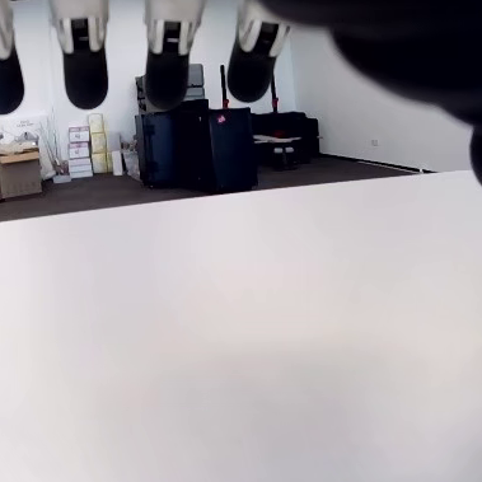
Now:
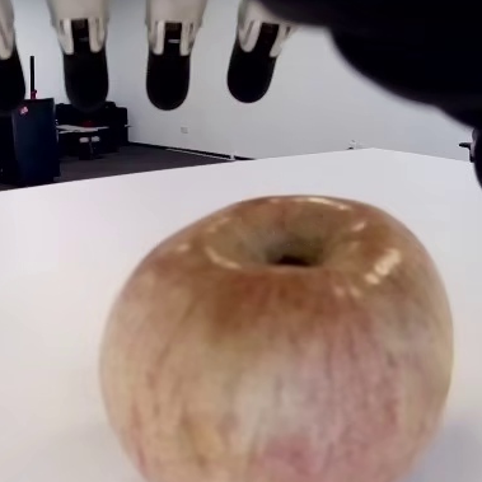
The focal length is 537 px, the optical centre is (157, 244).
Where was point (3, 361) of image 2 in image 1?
[419, 303]
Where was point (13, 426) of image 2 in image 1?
[462, 338]
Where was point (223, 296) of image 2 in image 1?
out of view
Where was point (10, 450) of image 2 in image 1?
[473, 350]
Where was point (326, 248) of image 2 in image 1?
out of view
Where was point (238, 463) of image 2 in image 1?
out of view
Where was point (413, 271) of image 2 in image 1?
out of view
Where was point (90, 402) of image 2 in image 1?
out of view
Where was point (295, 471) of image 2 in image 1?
out of view
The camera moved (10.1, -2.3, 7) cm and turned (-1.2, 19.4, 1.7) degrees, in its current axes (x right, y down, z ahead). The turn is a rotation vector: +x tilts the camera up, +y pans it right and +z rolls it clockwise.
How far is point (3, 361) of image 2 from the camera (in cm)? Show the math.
Same point in image 1: (419, 303)
Lens distortion: too large to triangulate
Estimated depth ≈ 19.0 cm
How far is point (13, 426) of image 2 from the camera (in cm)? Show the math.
Same point in image 1: (462, 338)
Lens distortion: too large to triangulate
Estimated depth ≈ 15.0 cm
